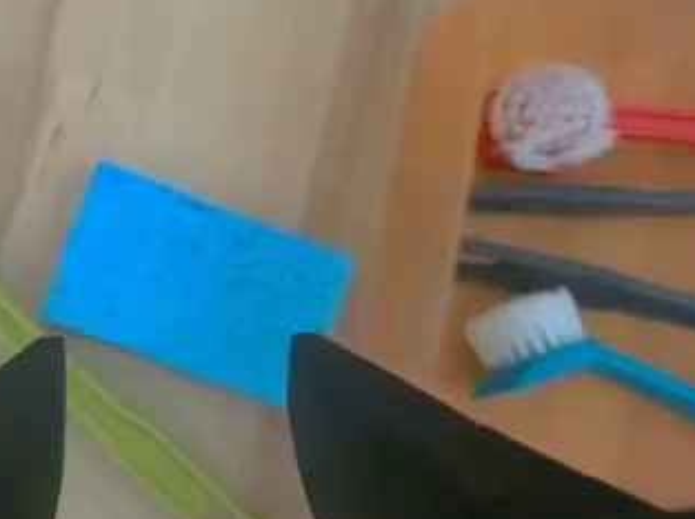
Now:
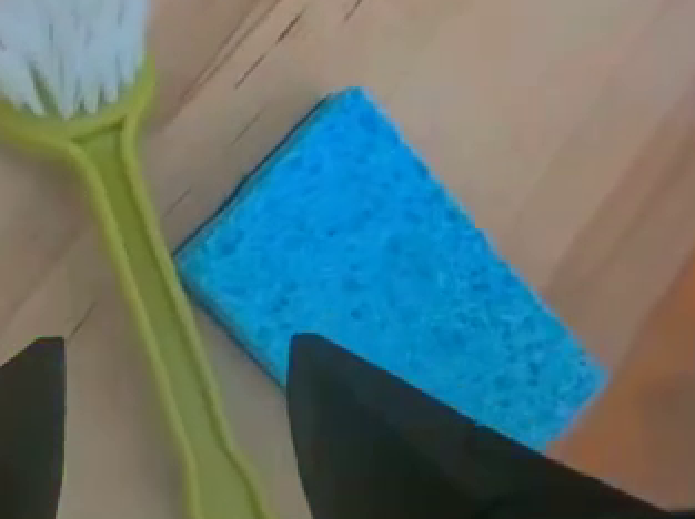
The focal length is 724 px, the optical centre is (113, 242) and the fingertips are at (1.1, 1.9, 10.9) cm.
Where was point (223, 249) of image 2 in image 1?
[60, 293]
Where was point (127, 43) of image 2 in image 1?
out of view
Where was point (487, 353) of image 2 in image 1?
[263, 280]
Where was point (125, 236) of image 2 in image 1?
out of view
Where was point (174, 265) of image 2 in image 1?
[39, 315]
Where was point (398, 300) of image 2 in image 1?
[187, 275]
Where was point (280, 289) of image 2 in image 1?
[107, 301]
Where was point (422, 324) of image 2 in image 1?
[211, 283]
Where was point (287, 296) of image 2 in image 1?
[114, 303]
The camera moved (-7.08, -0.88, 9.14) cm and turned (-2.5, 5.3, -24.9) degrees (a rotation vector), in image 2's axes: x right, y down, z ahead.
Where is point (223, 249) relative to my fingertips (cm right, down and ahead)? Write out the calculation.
In image 1: (60, 293)
Lens distortion: small
With the camera's turn undone = (60, 293) rotated by (2.5, -5.3, 24.9) degrees = (-16, 221)
Shift in x = -16 − 223 = -239 px
Pixels from centre = -16 − 113 = -129 px
Depth = (focal length × move right − pixels from centre × move ahead) ÷ shift = (724 × (-7.08) − (-129) × 9.14) ÷ (-239) = (-5125.92 − (-1179.06)) ÷ (-239) = -3946.86 ÷ (-239) = 16.5 cm
Right of the camera = (x − centre x) × depth ÷ focal length = (223 − 113) × 16.5 ÷ 724 = 2.5 cm
Down from the camera = (y − centre y) × depth ÷ focal length = (249 − 242) × 16.5 ÷ 724 = 0.2 cm
From the fingertips = (right, down, depth) − fingertips = (2.5, 0.2, 16.5) − (1.1, 1.9, 10.9) = (1.4, -1.7, 5.6) cm
Would closing now pinch that exact spot? no
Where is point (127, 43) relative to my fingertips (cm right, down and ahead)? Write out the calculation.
In image 1: out of view, so can't triangulate
Depth by eye ≈ 14.2 cm
Right of the camera = (x − centre x) × depth ÷ focal length = (127 − 113) × 14.2 ÷ 724 = 0.3 cm
Down from the camera = (y − centre y) × depth ÷ focal length = (43 − 242) × 14.2 ÷ 724 = -3.9 cm
From the fingertips = (right, down, depth) − fingertips = (0.3, -3.9, 14.2) − (1.1, 1.9, 10.9) = (-0.8, -5.8, 3.3) cm
Would closing now pinch that exact spot? no
